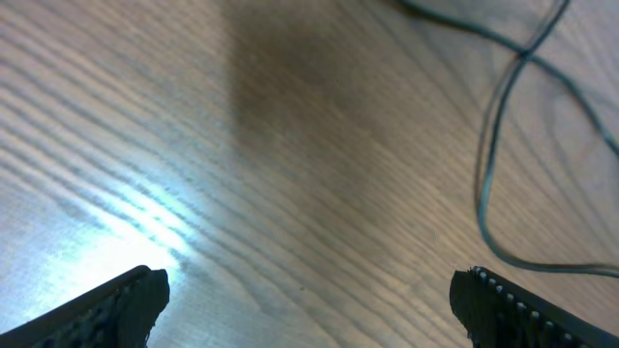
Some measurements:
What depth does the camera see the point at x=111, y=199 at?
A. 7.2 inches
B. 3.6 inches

A

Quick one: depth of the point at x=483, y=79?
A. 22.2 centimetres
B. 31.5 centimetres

A

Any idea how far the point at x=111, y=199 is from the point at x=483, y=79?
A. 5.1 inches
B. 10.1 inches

B

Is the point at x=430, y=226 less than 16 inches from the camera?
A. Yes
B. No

A

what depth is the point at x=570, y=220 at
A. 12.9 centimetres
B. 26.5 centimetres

B

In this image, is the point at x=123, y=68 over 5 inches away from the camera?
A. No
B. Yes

B

